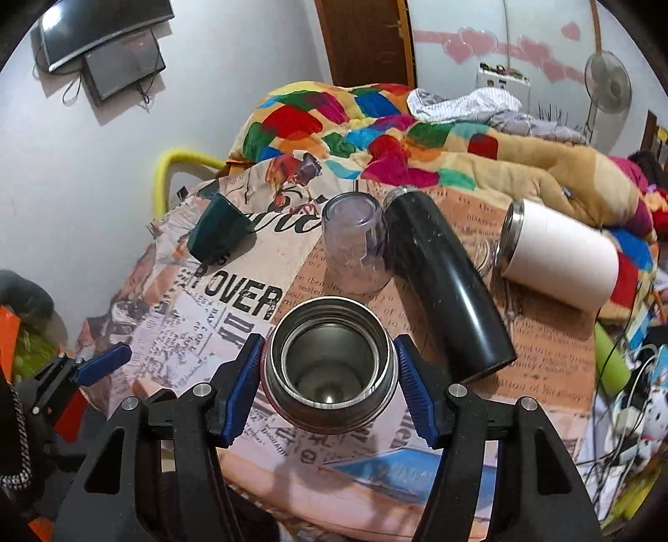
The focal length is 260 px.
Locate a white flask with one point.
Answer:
(560,258)

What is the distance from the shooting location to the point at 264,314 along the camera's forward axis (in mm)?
276

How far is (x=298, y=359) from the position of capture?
10.9 cm

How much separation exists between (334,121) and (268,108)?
21.6cm

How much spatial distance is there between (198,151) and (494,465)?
1655mm

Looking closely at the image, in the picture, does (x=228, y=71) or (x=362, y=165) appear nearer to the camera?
(x=362, y=165)

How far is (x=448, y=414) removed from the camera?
2.51 inches

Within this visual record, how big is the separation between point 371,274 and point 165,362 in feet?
0.889

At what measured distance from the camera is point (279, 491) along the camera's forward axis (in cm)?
16.4

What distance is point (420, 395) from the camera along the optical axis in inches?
3.00

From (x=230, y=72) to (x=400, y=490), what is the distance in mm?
1959

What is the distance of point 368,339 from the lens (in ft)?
0.364

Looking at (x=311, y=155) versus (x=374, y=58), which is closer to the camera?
(x=311, y=155)

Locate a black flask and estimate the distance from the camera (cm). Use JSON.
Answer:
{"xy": [443, 287], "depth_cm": 18.6}

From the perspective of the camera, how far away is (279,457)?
0.603 ft

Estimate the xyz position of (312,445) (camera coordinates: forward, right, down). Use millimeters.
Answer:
(186, -11, 145)

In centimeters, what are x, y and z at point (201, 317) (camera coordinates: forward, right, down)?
(29.5, -15.7, 5.3)

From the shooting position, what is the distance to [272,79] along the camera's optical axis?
157.9 cm

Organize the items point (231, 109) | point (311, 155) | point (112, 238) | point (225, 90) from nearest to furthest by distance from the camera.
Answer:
1. point (311, 155)
2. point (112, 238)
3. point (225, 90)
4. point (231, 109)
